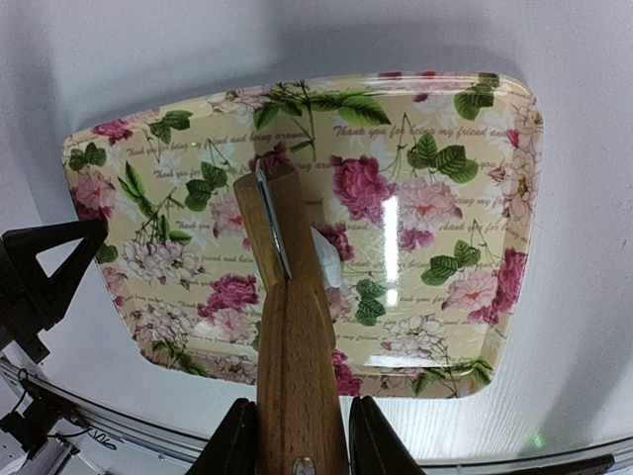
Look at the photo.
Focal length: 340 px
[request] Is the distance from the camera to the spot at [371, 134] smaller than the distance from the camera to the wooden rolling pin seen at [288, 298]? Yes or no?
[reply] No.
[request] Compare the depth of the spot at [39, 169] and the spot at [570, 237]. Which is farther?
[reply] The spot at [39, 169].
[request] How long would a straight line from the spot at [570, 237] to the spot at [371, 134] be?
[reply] Approx. 132 millimetres.
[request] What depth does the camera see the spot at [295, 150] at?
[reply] Approx. 172 millimetres.
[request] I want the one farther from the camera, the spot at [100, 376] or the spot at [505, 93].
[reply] The spot at [100, 376].
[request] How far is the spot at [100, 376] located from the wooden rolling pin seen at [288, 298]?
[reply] Approx. 400 millimetres.
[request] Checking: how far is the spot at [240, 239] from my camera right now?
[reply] Approx. 205 millimetres.
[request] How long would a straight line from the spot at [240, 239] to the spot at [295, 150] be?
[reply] Approx. 66 millimetres.
